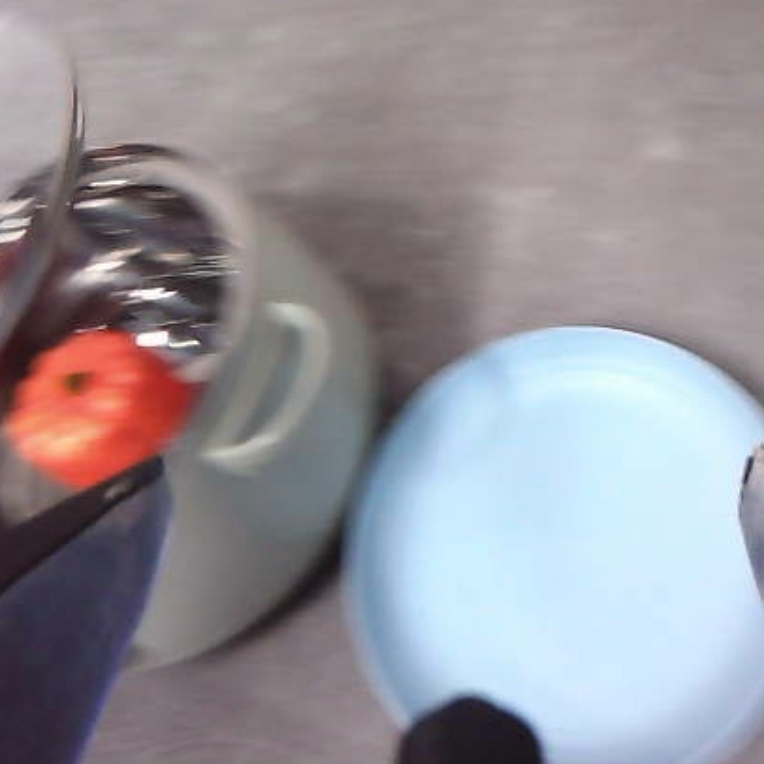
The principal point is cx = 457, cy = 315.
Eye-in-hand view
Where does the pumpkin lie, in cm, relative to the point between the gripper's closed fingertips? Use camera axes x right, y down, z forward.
(-16.5, 1.5, 26.1)

